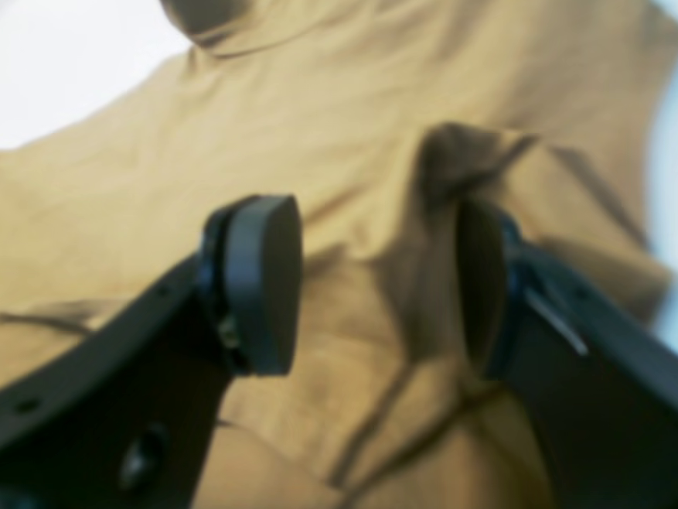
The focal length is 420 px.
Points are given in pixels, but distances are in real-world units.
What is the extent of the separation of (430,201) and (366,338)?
0.179ft

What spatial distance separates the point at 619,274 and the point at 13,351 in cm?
35.3

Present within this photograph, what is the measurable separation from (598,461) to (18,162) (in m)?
0.442

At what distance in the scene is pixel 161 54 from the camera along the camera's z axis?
299mm

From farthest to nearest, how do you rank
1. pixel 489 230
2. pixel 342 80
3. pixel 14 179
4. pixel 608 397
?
pixel 14 179, pixel 342 80, pixel 489 230, pixel 608 397

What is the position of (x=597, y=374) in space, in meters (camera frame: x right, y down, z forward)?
(0.041, 0.019, 0.063)

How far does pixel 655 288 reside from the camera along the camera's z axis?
11.6 cm

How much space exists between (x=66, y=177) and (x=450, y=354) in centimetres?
30.6

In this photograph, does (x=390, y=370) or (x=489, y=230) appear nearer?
(x=489, y=230)

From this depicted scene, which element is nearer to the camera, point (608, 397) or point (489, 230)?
point (608, 397)

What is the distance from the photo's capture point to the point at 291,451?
6.30 inches

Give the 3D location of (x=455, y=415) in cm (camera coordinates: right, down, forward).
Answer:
(3.8, 5.3, 13.5)

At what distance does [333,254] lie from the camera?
17.0 cm

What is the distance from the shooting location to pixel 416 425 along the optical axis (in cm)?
13.9

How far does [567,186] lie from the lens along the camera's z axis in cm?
13.5

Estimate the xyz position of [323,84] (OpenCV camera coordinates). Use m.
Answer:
(-0.007, -0.082, 0.207)

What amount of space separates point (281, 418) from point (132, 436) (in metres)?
0.106

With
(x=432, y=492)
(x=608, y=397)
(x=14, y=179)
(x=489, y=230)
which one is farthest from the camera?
(x=14, y=179)

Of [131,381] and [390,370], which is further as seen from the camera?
[390,370]

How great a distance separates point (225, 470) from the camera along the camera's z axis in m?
0.177

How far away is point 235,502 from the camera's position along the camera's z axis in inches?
6.75

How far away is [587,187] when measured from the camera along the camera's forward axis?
133 millimetres

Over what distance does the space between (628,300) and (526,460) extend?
0.057 metres
